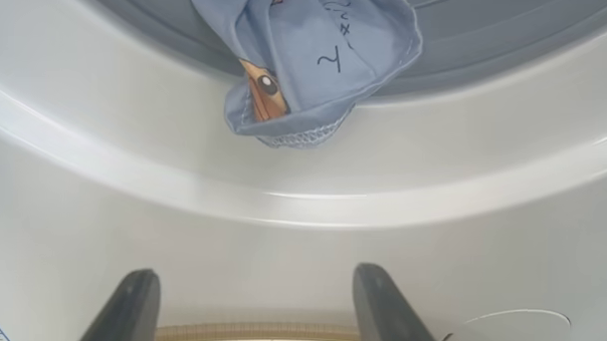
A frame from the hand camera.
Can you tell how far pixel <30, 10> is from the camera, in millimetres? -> about 201 millimetres
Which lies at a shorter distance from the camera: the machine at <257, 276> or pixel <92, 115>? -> pixel <92, 115>
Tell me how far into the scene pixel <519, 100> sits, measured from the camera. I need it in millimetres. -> about 258 millimetres
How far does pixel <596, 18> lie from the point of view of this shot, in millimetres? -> about 224 millimetres
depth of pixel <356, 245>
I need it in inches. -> about 12.0 inches
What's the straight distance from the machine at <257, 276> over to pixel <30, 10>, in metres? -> about 0.204 metres
